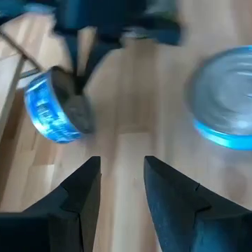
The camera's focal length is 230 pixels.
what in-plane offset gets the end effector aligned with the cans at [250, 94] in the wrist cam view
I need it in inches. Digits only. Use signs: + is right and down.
(4.1, -0.8)
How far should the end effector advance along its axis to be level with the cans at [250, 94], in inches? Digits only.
3.1
